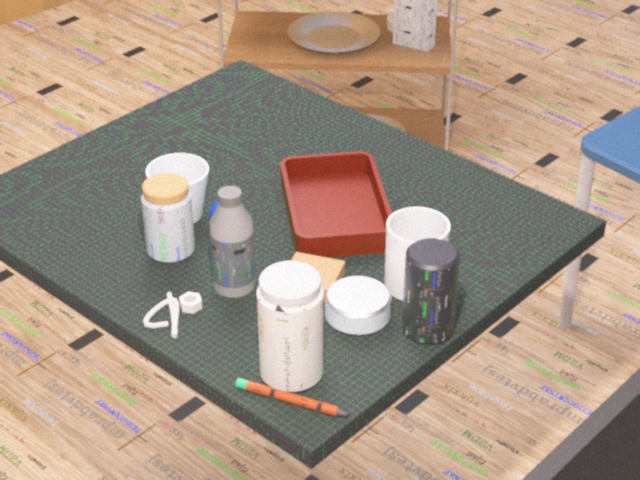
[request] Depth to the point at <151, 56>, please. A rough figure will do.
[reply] 3.7 m.
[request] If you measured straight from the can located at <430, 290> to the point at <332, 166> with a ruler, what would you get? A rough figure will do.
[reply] 0.4 m.
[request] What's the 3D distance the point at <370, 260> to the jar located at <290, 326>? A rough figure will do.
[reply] 0.3 m.
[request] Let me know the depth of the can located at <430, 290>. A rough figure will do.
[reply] 1.5 m.
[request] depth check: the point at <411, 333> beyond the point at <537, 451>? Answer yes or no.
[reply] No.
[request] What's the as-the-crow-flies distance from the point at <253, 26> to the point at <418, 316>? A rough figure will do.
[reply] 1.8 m.
